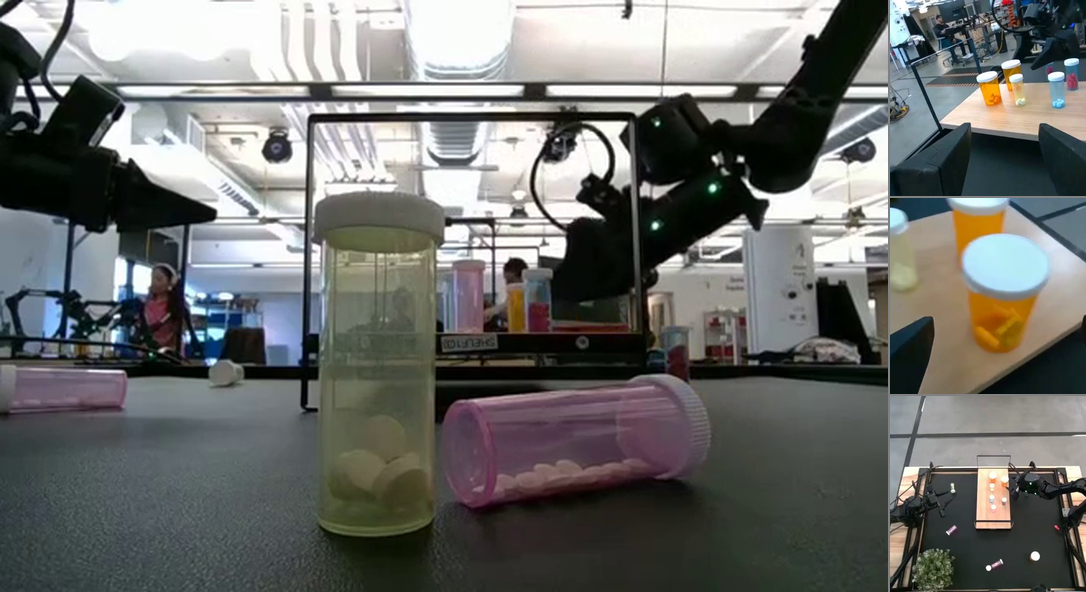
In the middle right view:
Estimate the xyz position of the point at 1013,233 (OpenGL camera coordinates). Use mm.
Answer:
(29, 71, -249)

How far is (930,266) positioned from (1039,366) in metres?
0.13

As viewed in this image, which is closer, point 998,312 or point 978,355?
point 998,312

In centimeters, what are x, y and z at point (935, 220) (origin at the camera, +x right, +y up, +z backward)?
(-6.1, 8.7, -25.8)

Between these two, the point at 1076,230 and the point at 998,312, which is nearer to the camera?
the point at 998,312

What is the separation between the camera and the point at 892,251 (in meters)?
0.15

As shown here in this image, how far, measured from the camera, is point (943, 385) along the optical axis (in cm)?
13.7

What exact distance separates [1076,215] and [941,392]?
81.66 inches

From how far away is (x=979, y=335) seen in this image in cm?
14.5

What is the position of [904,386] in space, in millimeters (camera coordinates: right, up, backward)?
(-28, -31, -77)

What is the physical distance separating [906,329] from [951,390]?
0.216 ft

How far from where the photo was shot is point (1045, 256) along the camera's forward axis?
0.12 m

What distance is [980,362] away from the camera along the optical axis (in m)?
0.15

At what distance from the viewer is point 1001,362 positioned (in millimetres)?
148

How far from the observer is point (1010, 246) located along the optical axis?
0.12m

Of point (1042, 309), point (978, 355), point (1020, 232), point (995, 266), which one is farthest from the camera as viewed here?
point (1020, 232)

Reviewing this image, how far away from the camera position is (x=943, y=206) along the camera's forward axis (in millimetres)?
365

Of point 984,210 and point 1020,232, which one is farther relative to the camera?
point 1020,232

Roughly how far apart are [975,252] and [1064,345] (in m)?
0.13

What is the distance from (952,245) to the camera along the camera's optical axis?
0.751 feet

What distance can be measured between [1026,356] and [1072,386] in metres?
0.06

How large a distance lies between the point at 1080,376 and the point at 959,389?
0.352ft

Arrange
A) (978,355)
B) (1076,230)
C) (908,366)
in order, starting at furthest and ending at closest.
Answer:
1. (1076,230)
2. (978,355)
3. (908,366)
